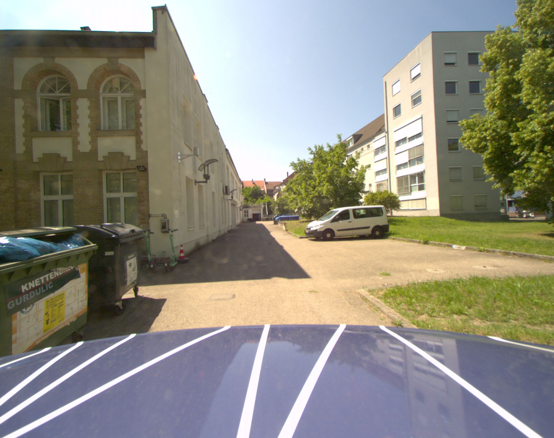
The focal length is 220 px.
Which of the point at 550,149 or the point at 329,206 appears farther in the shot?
the point at 329,206

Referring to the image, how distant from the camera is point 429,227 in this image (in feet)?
58.0

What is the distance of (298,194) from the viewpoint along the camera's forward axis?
79.7ft

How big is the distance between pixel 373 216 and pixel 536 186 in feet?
21.4

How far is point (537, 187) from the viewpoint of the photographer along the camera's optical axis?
9766mm

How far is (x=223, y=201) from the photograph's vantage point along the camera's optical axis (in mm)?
19827

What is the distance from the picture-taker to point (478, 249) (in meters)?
8.66

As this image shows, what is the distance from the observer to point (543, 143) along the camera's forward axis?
1105 centimetres

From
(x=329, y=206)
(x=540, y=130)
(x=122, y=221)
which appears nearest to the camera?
(x=122, y=221)

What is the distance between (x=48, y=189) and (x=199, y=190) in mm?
5980

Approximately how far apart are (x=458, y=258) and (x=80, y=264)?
960cm

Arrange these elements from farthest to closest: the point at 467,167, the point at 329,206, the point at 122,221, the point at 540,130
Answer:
the point at 467,167 > the point at 329,206 > the point at 540,130 > the point at 122,221

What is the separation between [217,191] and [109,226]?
9285mm

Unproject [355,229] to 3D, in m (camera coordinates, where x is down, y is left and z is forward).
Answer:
(0.59, -4.40, 12.94)

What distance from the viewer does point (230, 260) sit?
823cm

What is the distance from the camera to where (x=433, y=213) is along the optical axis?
82.2ft

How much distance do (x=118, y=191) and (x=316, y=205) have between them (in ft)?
49.4

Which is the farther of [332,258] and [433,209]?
[433,209]

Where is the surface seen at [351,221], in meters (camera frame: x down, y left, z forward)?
(0.12, -4.22, 12.98)

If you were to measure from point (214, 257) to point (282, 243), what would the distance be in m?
5.05

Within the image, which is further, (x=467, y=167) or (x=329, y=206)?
(x=467, y=167)

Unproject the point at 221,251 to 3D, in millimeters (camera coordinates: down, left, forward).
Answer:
(1523, 2637, 10467)

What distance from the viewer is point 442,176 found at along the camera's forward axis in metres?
24.2
